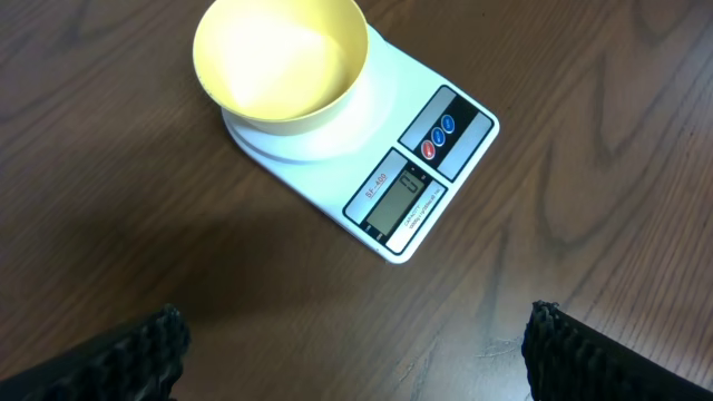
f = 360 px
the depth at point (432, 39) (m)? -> 0.344
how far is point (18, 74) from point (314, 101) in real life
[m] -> 0.290
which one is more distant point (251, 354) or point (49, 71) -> point (49, 71)
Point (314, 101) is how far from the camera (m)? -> 0.274
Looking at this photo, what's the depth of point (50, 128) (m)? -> 0.315
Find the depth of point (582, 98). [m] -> 0.326
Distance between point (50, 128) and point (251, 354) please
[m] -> 0.266
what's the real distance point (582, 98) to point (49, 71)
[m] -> 0.491
